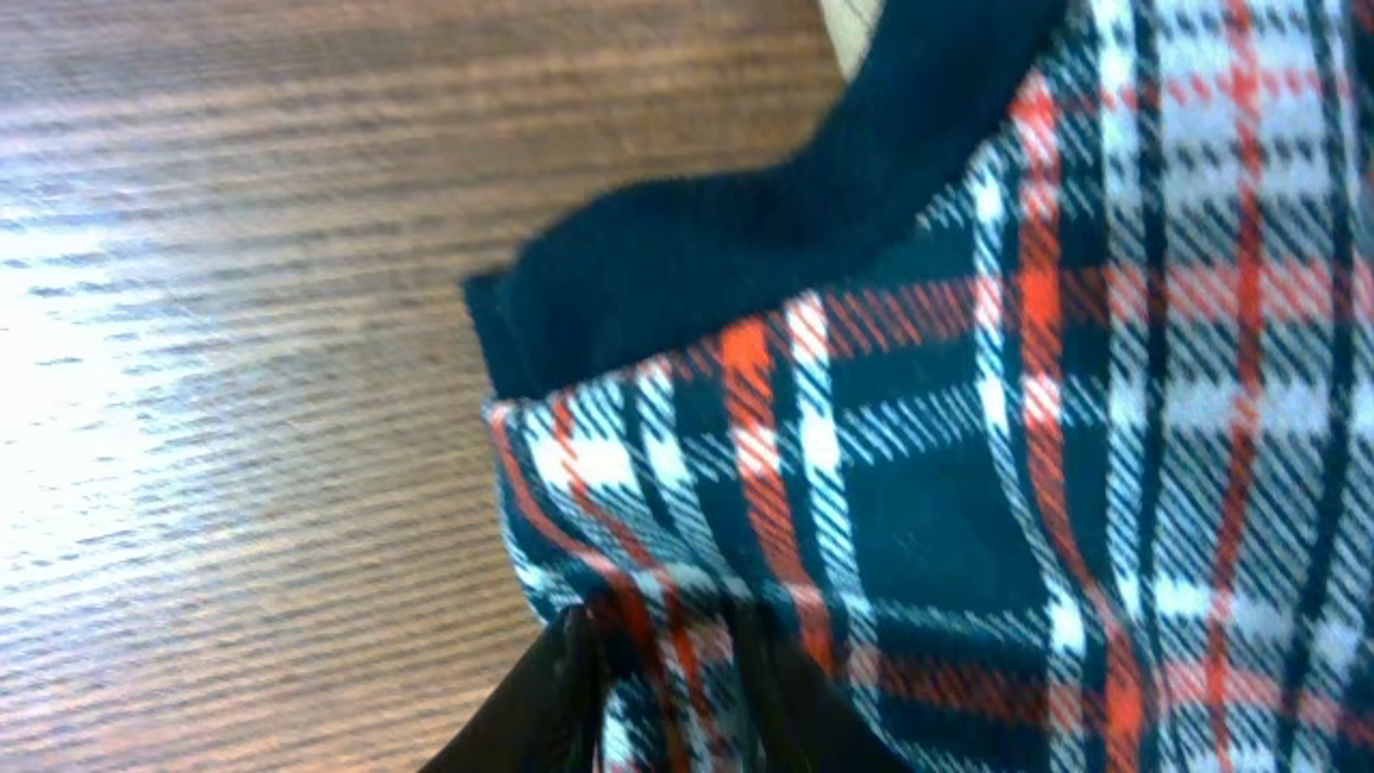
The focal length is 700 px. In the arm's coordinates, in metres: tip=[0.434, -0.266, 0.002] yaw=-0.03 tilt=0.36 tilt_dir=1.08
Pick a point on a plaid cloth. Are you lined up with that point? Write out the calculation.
Plaid cloth: pixel (1031, 430)
Where the gripper would land: (679, 639)
Gap right in the image: about 0.035 m
Gap up in the image: about 0.032 m
Image right, in the arm's axes = (cos(yaw), sin(yaw)) = (cos(-0.03), sin(-0.03)) = (1.000, -0.030)
Image up, in the arm's axes = (-sin(yaw), cos(yaw)) = (0.030, 1.000)
Move = gap right * image right + gap up * image up = 0.035 * (1.000, -0.030) + 0.032 * (0.030, 1.000) = (0.036, 0.031) m
Target = tip + move = (0.434, -0.266) + (0.036, 0.031) = (0.470, -0.235) m
Distance to move = sqrt(0.036^2 + 0.031^2) = 0.048 m
Lined up (within 0.02 m)? 0.048 >= 0.02, so no
